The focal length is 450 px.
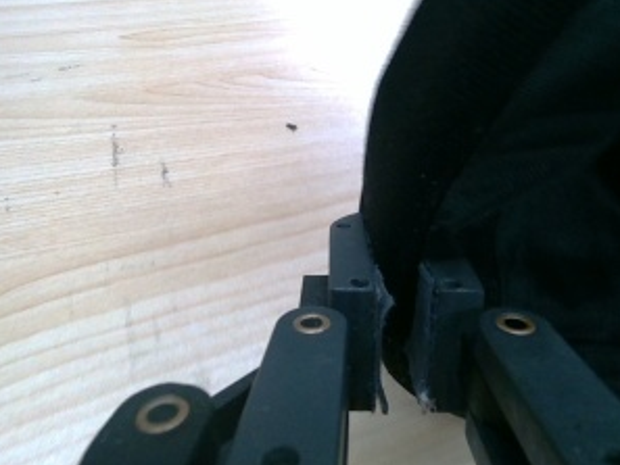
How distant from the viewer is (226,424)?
2.49 inches

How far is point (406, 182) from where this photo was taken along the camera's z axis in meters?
0.08

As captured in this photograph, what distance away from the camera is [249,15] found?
1.001 feet

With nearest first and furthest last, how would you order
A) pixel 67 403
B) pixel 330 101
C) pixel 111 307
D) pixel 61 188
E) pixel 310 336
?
pixel 310 336 < pixel 67 403 < pixel 111 307 < pixel 61 188 < pixel 330 101

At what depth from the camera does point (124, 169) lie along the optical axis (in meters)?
0.21

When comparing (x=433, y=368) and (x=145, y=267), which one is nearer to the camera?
(x=433, y=368)

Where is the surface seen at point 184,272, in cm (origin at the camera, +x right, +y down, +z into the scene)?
(-4.9, 1.6, 18.3)

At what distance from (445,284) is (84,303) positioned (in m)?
0.14

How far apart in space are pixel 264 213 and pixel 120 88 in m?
0.12

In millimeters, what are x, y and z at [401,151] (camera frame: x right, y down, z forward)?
(16, -14, 77)

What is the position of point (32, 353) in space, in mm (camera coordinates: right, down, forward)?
(-95, 41, 161)

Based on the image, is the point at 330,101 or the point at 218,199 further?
the point at 330,101

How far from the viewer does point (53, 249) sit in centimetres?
18.7

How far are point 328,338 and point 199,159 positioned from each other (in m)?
0.17

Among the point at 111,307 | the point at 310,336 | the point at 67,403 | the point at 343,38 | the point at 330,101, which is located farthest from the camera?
the point at 343,38

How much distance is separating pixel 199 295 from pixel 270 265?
30 mm

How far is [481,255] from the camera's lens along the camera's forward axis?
0.18 metres

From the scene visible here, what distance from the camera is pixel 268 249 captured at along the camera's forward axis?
0.629 ft

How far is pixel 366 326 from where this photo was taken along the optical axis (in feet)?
0.27

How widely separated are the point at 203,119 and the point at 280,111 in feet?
0.13

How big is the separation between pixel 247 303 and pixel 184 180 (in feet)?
0.23

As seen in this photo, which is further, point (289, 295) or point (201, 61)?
point (201, 61)

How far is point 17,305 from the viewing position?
0.562 feet
